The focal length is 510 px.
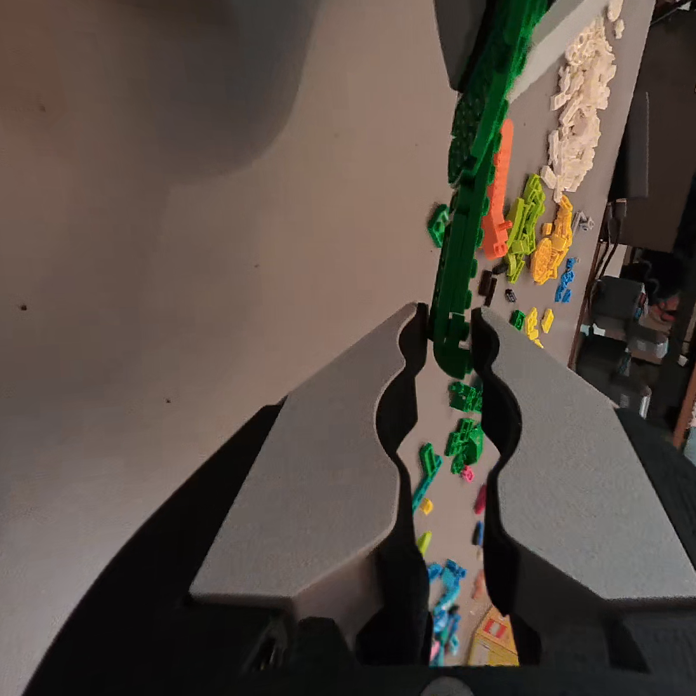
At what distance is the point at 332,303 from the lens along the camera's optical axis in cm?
20.0

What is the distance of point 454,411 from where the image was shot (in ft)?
1.05

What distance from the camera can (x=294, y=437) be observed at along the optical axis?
0.09 m

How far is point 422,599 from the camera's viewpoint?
34.4cm

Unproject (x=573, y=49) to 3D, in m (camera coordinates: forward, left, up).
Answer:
(0.295, -0.141, 0.183)

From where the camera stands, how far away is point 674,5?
48.3 cm

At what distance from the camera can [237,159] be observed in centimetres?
15.2

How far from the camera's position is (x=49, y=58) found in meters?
0.12

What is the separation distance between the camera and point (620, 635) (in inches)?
2.16

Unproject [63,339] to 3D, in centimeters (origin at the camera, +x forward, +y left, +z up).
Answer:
(13.2, 6.1, 0.1)

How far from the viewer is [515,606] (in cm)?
7.2

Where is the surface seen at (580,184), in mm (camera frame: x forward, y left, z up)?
(378, -188, 129)
